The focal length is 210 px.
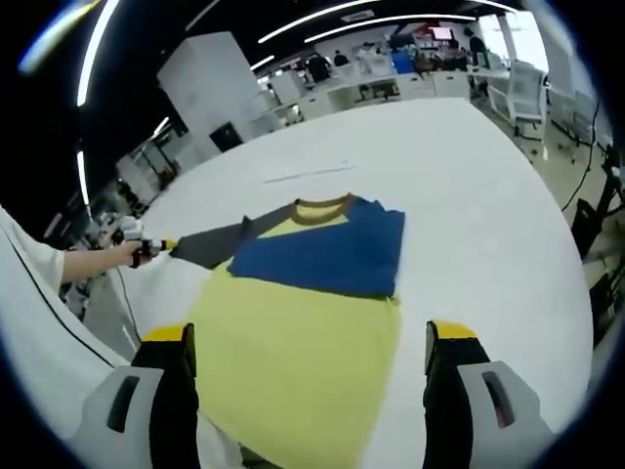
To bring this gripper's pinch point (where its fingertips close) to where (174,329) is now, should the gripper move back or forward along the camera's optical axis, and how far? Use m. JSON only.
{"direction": "back", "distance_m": 0.041}

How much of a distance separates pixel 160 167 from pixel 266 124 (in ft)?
12.948

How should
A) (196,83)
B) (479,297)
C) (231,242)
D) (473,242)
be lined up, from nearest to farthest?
1. (479,297)
2. (473,242)
3. (231,242)
4. (196,83)

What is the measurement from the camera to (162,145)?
424.7cm

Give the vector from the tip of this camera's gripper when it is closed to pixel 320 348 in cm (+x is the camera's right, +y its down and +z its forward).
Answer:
(0.2, 8.0, 9.2)

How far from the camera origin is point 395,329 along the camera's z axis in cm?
20.0

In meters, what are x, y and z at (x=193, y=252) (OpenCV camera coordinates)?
(-0.319, 0.049, 0.507)

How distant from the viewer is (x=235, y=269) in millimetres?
377

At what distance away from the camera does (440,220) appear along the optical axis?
0.892 feet

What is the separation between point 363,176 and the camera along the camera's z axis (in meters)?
0.431

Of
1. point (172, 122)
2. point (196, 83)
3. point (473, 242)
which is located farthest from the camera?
point (172, 122)

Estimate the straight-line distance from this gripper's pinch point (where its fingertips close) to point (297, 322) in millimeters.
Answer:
146

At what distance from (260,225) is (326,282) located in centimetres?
23.6

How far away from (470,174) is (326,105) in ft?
7.221

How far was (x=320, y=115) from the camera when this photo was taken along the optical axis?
215.3 cm

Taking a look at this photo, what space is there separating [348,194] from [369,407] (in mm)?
349

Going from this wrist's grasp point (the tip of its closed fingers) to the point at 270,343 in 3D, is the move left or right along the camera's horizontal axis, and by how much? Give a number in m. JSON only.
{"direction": "left", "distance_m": 0.065}

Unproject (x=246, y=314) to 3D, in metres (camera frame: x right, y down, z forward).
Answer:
(-0.099, 0.124, 0.297)

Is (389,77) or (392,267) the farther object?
(389,77)

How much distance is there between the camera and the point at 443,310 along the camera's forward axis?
18.8cm

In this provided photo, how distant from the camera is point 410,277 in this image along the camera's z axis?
0.236 m

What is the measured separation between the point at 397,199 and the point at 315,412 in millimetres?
345

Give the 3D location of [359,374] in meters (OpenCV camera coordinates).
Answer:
(0.054, 0.150, 0.180)

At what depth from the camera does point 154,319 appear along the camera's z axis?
1.251ft

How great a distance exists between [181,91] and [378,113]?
3.392 m

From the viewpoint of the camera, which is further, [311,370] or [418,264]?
[418,264]

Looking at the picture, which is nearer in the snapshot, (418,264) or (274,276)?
(418,264)
